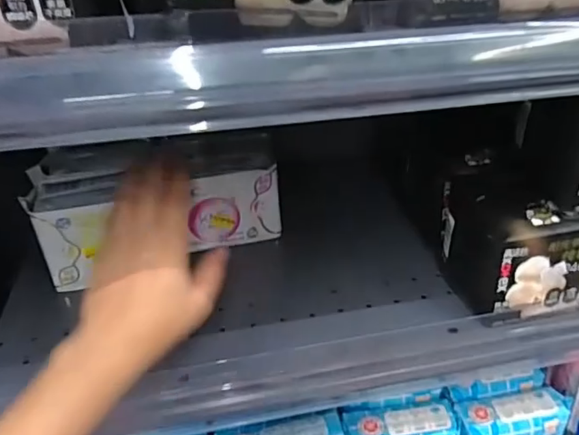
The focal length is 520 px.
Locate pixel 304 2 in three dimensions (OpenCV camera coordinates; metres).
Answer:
(0.008, -0.107, 0.260)

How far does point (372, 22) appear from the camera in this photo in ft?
0.946

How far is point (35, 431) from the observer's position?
0.301 metres

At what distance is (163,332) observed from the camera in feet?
1.152

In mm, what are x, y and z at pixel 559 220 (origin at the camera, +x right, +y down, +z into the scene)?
(202, 3, 381)

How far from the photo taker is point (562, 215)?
38.4cm

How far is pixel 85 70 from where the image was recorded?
0.257 meters

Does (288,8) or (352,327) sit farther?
(352,327)

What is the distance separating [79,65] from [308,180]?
342 mm

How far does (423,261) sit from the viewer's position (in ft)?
1.636

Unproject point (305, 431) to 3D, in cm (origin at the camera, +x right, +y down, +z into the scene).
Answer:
(1.7, 21.0, 51.7)

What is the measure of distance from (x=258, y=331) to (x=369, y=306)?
9.8 cm

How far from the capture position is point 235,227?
52.0cm

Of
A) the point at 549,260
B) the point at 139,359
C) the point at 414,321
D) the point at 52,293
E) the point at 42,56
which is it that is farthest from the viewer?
the point at 52,293

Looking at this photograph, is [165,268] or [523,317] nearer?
[165,268]

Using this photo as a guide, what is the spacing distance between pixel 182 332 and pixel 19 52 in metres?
0.195

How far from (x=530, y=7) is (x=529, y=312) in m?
0.242

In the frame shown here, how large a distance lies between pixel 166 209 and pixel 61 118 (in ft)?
0.405

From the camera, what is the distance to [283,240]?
1.823 feet

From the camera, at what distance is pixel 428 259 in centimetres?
49.9

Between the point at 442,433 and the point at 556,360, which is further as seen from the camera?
the point at 442,433

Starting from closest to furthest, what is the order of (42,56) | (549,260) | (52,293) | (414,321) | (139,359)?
(42,56) < (139,359) < (549,260) < (414,321) < (52,293)

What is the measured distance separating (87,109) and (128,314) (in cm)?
13.7
